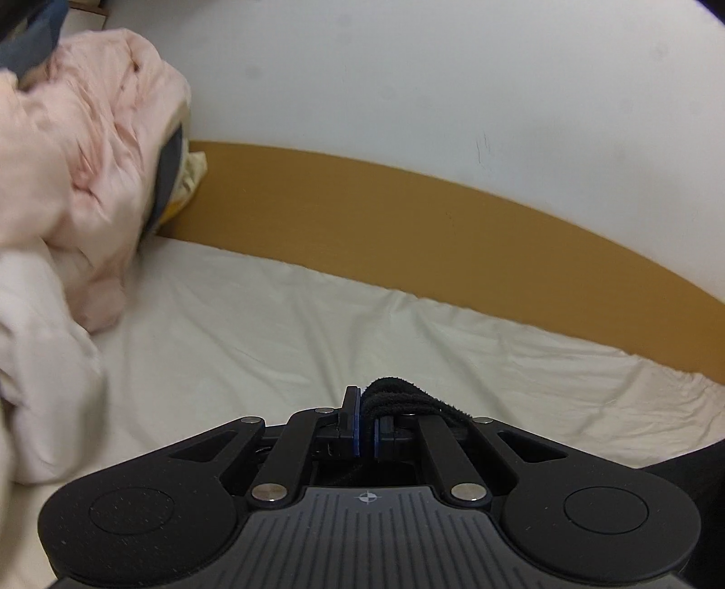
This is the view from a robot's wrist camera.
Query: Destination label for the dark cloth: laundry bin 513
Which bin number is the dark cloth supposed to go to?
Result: The dark cloth should go to laundry bin 513.
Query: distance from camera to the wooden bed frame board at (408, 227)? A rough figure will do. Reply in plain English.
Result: I'd say 21 inches.
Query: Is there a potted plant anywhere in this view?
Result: No, there isn't one.
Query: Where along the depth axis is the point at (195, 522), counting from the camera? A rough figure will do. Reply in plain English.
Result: Approximately 2 inches.
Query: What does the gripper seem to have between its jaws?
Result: A piece of black fabric
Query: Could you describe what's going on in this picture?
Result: A black gripper is at the bottom of the view with dark fabric at its jaws, above a surface covered with a pale sheet. A pile of pink, white and dark cloth sits on the left. Behind the sheet, a brown board runs along a plain, light-coloured wall.
